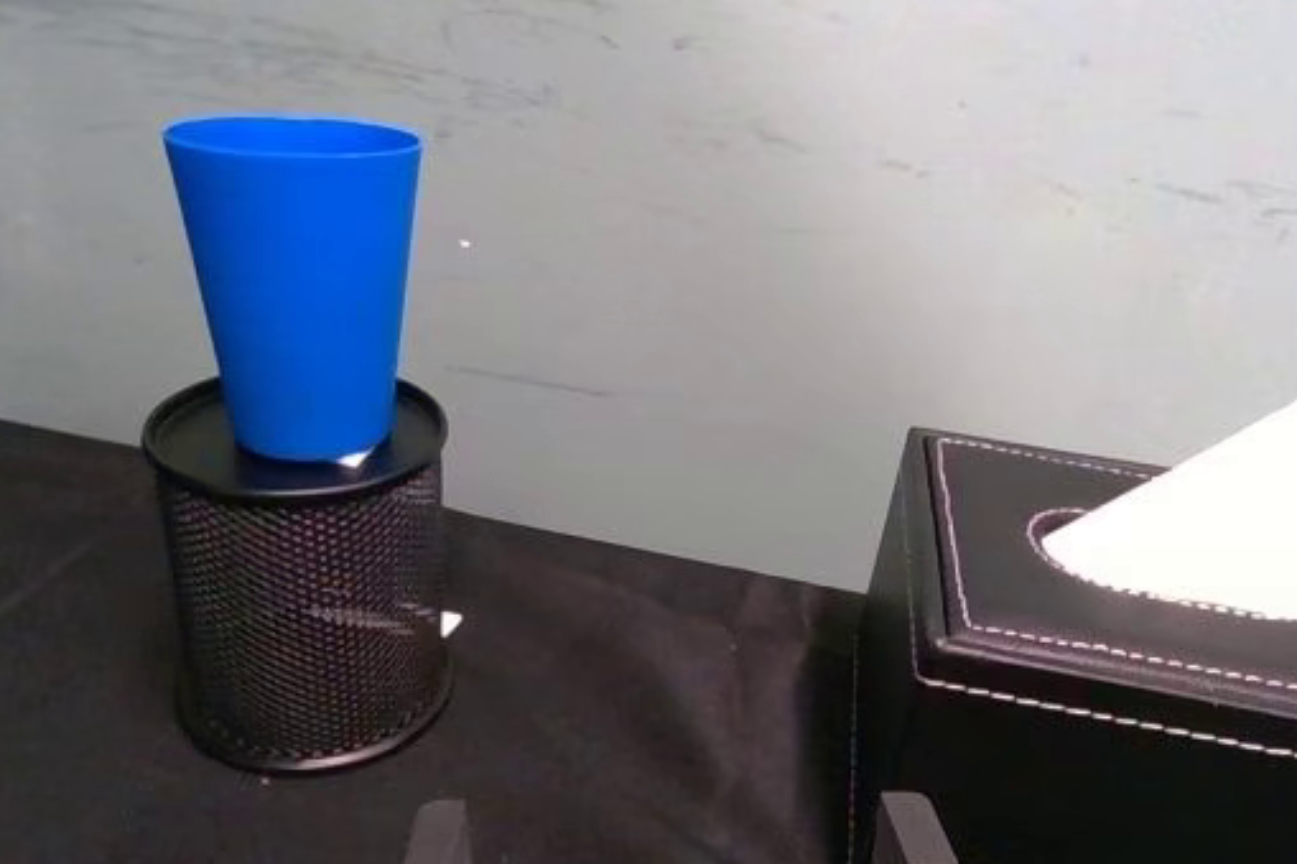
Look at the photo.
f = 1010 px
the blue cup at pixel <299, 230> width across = 2.0 in
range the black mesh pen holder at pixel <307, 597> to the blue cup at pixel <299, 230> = 3.8 in
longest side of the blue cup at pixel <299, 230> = 3.7 in
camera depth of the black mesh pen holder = 10.5 in
